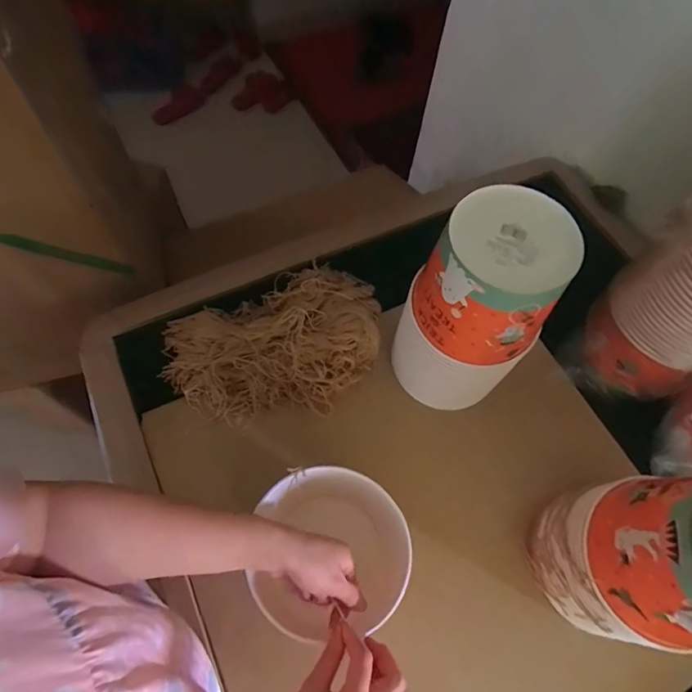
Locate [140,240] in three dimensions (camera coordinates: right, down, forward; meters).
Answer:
(-0.567, -0.290, 1.274)

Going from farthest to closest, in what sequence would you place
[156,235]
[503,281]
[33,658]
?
1. [156,235]
2. [503,281]
3. [33,658]

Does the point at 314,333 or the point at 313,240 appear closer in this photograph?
the point at 314,333

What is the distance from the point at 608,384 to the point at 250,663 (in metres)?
0.62

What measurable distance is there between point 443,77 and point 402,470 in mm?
1007

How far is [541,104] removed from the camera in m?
1.21

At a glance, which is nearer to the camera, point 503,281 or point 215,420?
point 503,281

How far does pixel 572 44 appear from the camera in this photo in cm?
111.2

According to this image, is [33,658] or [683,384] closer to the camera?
[33,658]

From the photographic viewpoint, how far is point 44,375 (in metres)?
0.94

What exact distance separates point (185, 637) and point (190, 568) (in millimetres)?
88

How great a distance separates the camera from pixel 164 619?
0.41 metres

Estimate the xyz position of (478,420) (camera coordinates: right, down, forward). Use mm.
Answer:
(228, 127, 792)

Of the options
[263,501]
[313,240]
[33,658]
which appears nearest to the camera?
[33,658]

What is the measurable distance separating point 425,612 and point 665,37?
1.29 metres

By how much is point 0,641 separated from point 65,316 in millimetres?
723

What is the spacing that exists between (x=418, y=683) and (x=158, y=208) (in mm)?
1147

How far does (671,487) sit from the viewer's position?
42.0 cm

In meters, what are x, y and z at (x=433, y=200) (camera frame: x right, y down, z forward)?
(0.152, -0.253, 0.805)

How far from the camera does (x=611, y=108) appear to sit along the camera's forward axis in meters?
1.15

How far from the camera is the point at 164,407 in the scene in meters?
0.66

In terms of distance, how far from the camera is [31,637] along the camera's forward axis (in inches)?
10.25

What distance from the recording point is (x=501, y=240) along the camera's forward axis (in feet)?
1.49
